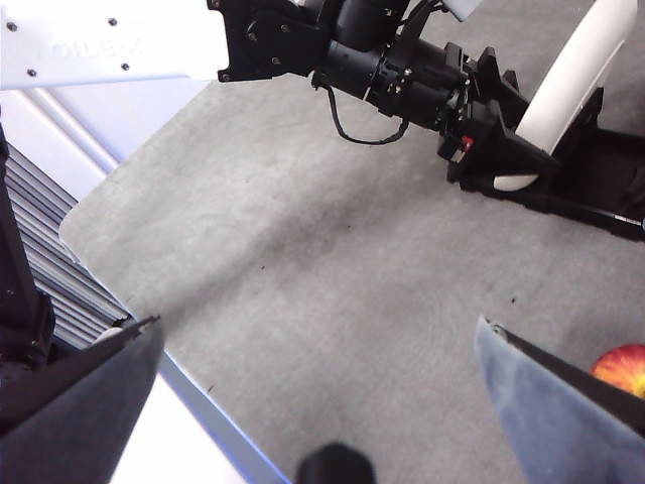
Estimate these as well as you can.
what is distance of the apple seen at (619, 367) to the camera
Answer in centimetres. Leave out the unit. 30.7
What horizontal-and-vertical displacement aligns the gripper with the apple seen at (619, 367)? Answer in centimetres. right: 19.5, then down: 11.8
